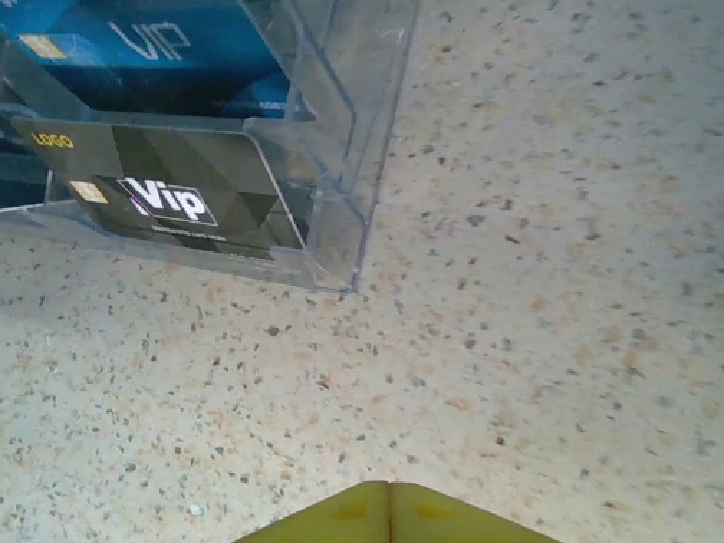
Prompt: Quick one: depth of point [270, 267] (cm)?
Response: 18.3 centimeters

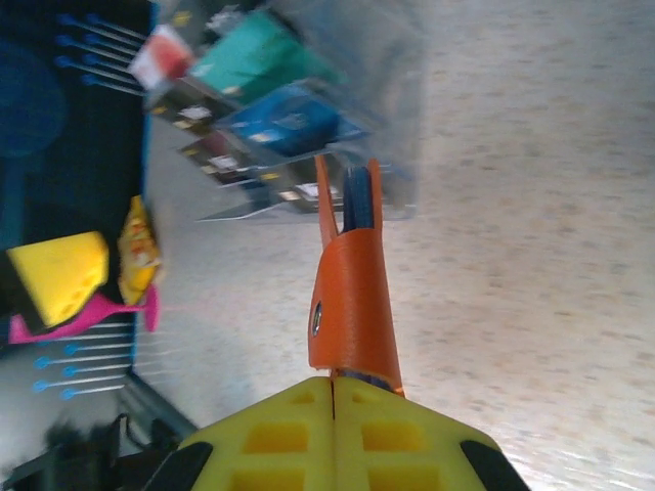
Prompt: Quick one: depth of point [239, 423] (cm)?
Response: 6.9 centimeters

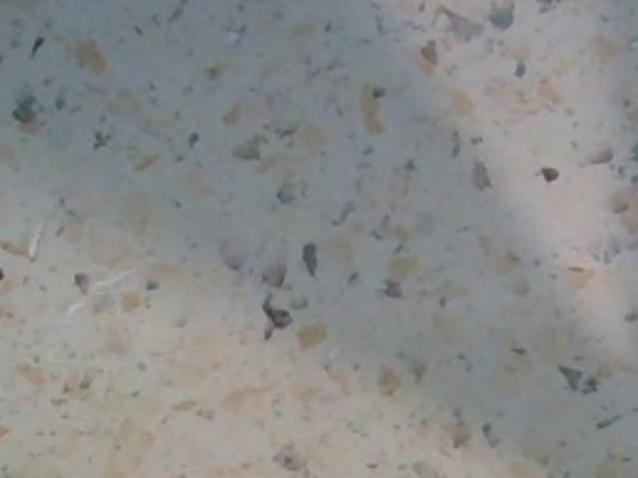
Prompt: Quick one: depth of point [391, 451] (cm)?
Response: 9.6 centimeters

